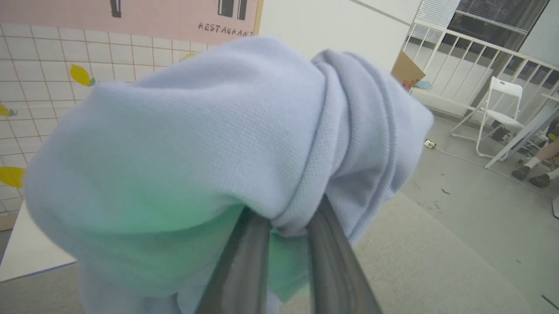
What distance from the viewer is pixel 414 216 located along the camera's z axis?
1.888 feet

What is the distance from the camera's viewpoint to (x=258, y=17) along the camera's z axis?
650 mm

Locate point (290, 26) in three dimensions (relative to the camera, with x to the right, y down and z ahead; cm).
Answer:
(5.3, -52.7, 92.0)

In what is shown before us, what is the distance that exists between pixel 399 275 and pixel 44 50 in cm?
86.7

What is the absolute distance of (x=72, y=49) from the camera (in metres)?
0.465

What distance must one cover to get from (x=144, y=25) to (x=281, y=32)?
55.7 centimetres

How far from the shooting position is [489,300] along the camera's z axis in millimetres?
396

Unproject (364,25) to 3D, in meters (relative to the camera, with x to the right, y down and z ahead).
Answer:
(0.469, -0.667, 1.147)

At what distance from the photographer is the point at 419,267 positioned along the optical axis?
427 mm

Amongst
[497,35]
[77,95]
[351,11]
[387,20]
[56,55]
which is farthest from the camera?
[497,35]

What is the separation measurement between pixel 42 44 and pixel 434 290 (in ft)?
3.087

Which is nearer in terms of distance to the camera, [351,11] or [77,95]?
[77,95]

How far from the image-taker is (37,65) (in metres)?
0.446

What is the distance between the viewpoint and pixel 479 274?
1.467 ft

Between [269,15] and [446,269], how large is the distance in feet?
3.169

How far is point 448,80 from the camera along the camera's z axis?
2837 mm

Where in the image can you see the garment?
[218, 130]
